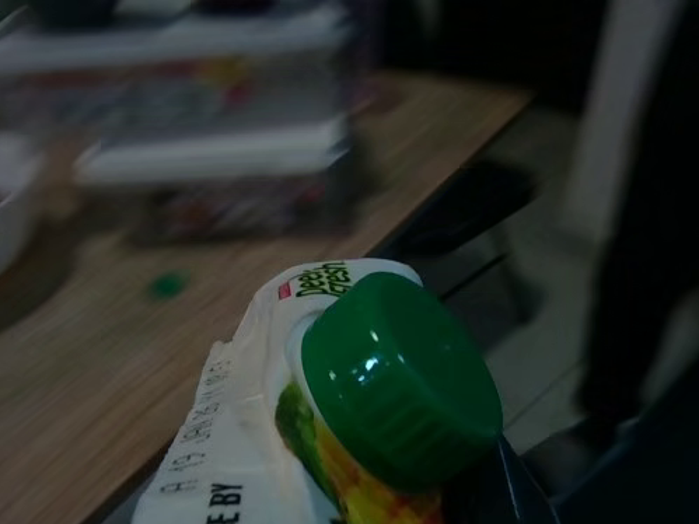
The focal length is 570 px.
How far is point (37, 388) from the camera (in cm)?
24.0
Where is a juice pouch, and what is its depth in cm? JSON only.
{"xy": [293, 498], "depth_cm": 6.0}
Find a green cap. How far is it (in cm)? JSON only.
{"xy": [395, 374], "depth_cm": 6.1}
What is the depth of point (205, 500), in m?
0.06
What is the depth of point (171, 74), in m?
0.30
